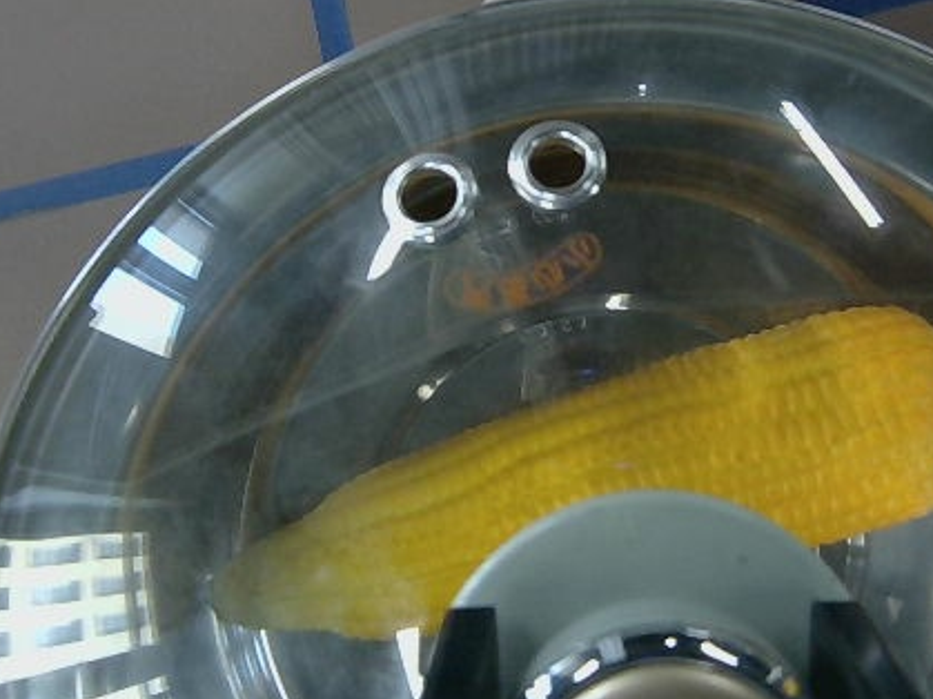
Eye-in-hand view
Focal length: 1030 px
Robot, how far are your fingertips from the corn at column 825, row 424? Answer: 78 millimetres.
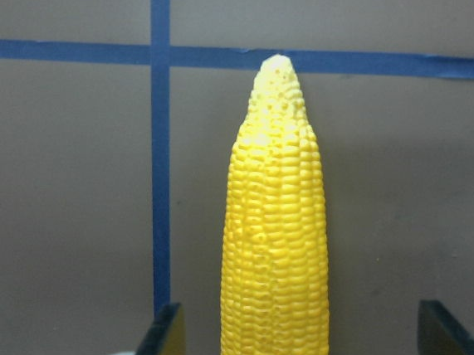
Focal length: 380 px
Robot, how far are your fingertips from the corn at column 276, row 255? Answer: 27 millimetres.
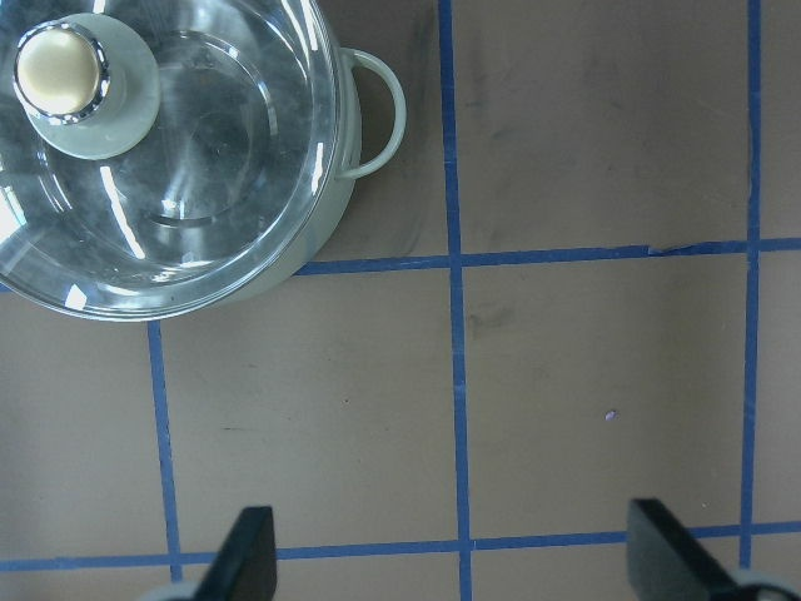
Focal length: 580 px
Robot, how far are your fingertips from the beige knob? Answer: 249 millimetres.
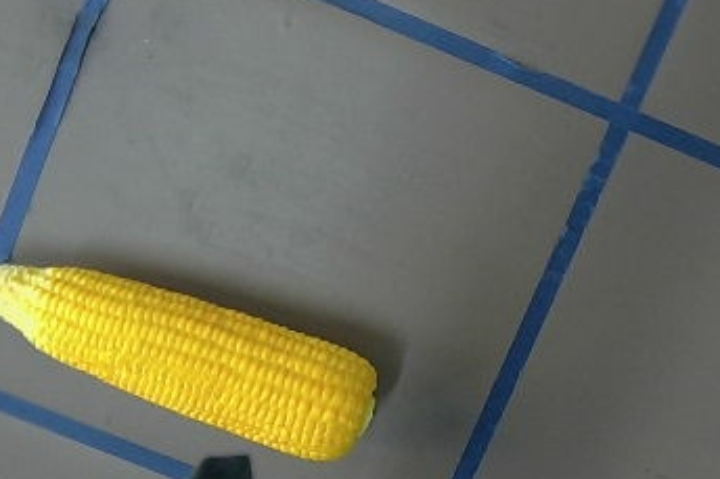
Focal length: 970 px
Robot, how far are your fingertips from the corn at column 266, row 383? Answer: 273 millimetres.
